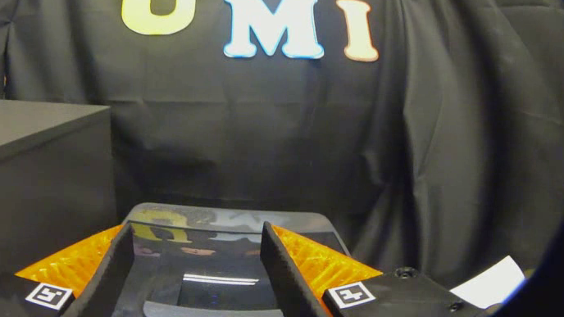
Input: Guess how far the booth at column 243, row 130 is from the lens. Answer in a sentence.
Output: Relative to the camera, the booth at column 243, row 130 sits at a depth of 94.3 cm.
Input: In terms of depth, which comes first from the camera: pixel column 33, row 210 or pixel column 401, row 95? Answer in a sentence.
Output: Depth-wise, of pixel column 33, row 210 and pixel column 401, row 95, the nearer is pixel column 33, row 210.
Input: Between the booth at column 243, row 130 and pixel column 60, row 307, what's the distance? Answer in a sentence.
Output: The vector from the booth at column 243, row 130 to pixel column 60, row 307 has a length of 91.3 cm.
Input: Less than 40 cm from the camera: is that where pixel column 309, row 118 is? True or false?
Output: false
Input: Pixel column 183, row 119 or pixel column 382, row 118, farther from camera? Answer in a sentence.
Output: Comparing how far pixel column 183, row 119 and pixel column 382, row 118 are from the camera, the farther is pixel column 382, row 118.
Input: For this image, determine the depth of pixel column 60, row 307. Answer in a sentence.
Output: Pixel column 60, row 307 has a depth from the camera of 5.0 cm.
